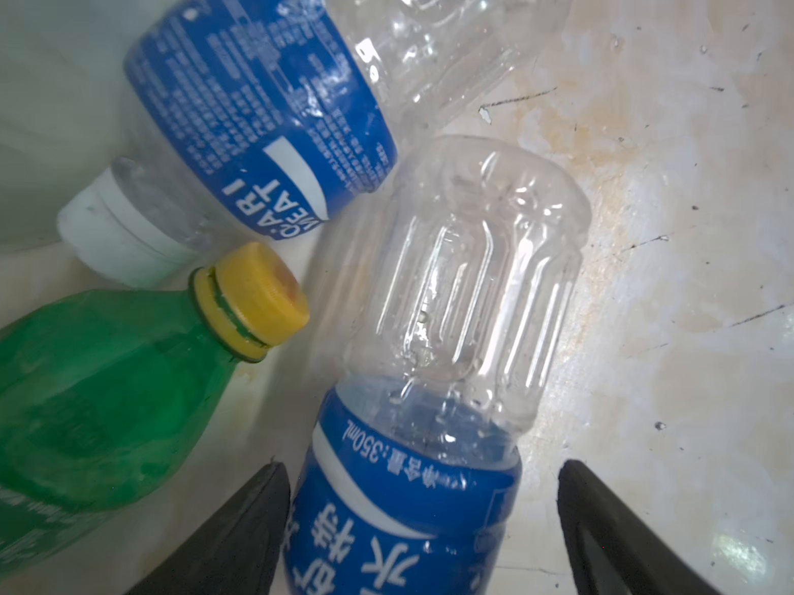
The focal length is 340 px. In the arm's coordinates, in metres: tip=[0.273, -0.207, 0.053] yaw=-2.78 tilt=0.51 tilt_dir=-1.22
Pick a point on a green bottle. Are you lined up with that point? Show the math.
Green bottle: pixel (70, 409)
Spot straight below the gripper: (417, 487)
Gap right in the picture ≈ -0.082 m
Gap up in the picture ≈ 0.024 m
Picture right, in the arm's axes = (cos(yaw), sin(yaw)) = (cos(-2.78), sin(-2.78)) = (-0.935, -0.354)
Picture up, in the arm's axes = (-sin(yaw), cos(yaw)) = (0.354, -0.935)
Move = gap right * picture right + gap up * picture up = -0.082 * (-0.935, -0.354) + 0.024 * (0.354, -0.935) = (0.085, 0.007) m
Target = tip + move = (0.273, -0.207) + (0.085, 0.007) = (0.358, -0.200) m
Distance to move = sqrt(0.085^2 + 0.007^2) = 0.085 m
Lined up (within 0.02 m)? 0.085 >= 0.02, so no
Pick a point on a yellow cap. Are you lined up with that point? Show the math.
Yellow cap: pixel (250, 297)
Spot straight below the gripper: (417, 487)
Gap right in the picture ≈ -0.046 m
Gap up in the picture ≈ 0.049 m
Picture right, in the arm's axes = (cos(yaw), sin(yaw)) = (cos(-2.78), sin(-2.78)) = (-0.935, -0.354)
Picture up, in the arm's axes = (-sin(yaw), cos(yaw)) = (0.354, -0.935)
Move = gap right * picture right + gap up * picture up = -0.046 * (-0.935, -0.354) + 0.049 * (0.354, -0.935) = (0.060, -0.030) m
Target = tip + move = (0.273, -0.207) + (0.060, -0.030) = (0.333, -0.237) m
Distance to move = sqrt(0.060^2 + (-0.030)^2) = 0.067 m
Lined up (within 0.02 m)? 0.067 >= 0.02, so no
